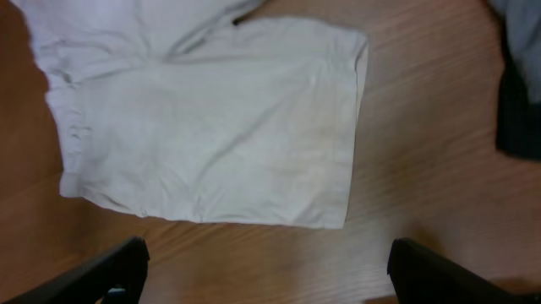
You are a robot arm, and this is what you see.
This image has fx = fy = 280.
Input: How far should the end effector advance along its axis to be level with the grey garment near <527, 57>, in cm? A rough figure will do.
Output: 22
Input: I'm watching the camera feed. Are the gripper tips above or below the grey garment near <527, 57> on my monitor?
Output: below
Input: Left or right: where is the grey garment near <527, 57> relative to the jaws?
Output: right
